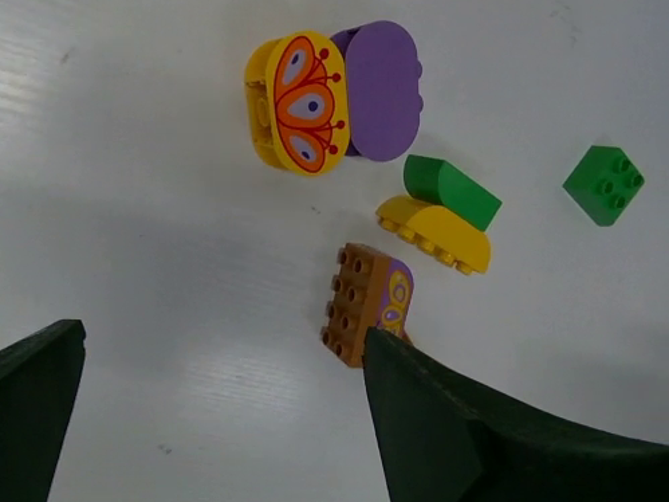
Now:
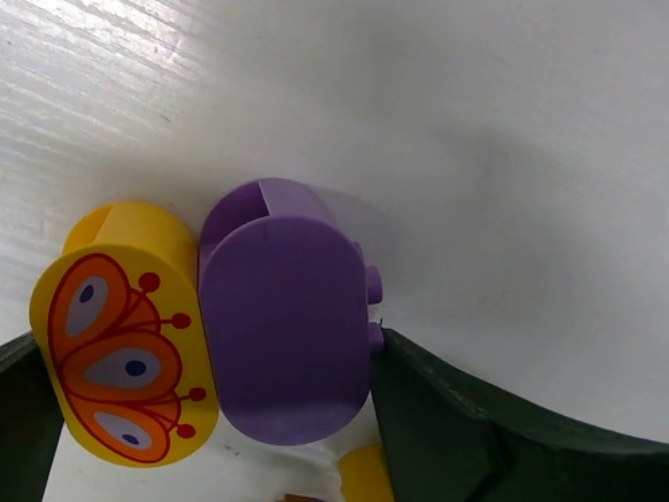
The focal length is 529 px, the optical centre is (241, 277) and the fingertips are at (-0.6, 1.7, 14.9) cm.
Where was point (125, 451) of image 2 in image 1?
[302, 163]
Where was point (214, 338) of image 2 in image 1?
[351, 89]
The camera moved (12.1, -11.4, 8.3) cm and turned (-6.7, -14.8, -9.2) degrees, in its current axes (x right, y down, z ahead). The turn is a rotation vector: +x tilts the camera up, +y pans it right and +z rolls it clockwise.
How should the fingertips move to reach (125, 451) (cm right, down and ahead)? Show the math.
In image 1: (302, 163)
Lens distortion: small
Without the rotation = (302, 163) rotated by (6.7, 14.8, 9.2) degrees = (478, 110)
Parallax in x = 478 - 125 = 353 px
Pixels from centre = 478 - 241 = 237 px
Depth = (focal length × move right - pixels from centre × move ahead) / parallax = (529 × 12.1 - 237 × 8.3) / 353 = (6400.9 - 1967.1) / 353 = 4433.8 / 353 = 12.6 cm
Right of the camera = (x - centre x) × depth / focal length = (125 - 241) × 12.6 / 529 = -2.8 cm
Down from the camera = (y - centre y) × depth / focal length = (451 - 277) × 12.6 / 529 = 4.1 cm
From the fingertips = (right, down, depth) - fingertips = (-2.8, 4.1, 12.6) - (-0.6, 1.7, 14.9) = (-2.2, 2.4, -2.3) cm
Between the fingers? maybe
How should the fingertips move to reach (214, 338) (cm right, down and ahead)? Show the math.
In image 1: (351, 89)
Lens distortion: small
Without the rotation = (351, 89) rotated by (6.7, 14.8, 9.2) degrees = (556, 27)
Parallax in x = 556 - 214 = 342 px
Pixels from centre = 556 - 241 = 315 px
Depth = (focal length × move right - pixels from centre × move ahead) / parallax = (529 × 12.1 - 315 × 8.3) / 342 = (6400.9 - 2614.5) / 342 = 3786.4 / 342 = 11.1 cm
Right of the camera = (x - centre x) × depth / focal length = (214 - 241) × 11.1 / 529 = -0.6 cm
Down from the camera = (y - centre y) × depth / focal length = (338 - 277) × 11.1 / 529 = 1.3 cm
From the fingertips = (right, down, depth) - fingertips = (-0.6, 1.3, 11.1) - (-0.6, 1.7, 14.9) = (0.0, -0.4, -3.8) cm
Between the fingers? no
